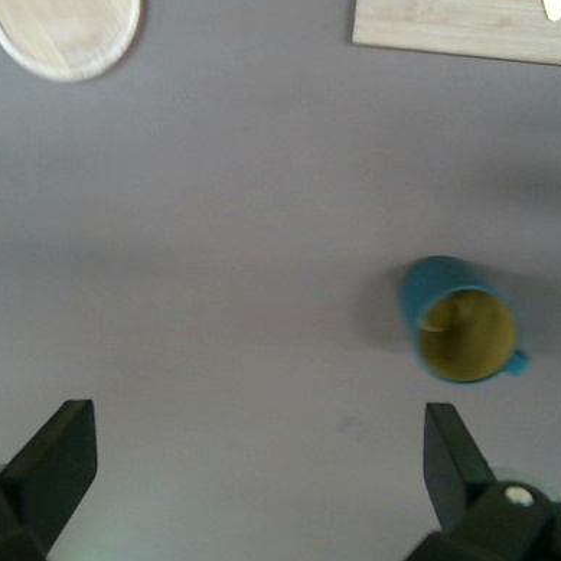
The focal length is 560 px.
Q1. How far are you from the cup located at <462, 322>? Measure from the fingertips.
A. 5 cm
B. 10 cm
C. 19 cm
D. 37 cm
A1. D

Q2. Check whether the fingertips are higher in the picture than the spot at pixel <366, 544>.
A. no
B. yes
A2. B

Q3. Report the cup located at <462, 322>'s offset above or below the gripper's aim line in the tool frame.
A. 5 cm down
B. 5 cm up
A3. A

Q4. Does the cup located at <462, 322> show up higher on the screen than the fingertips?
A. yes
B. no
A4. A

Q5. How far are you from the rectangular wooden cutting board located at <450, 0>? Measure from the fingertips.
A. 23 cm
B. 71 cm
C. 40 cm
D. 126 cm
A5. C

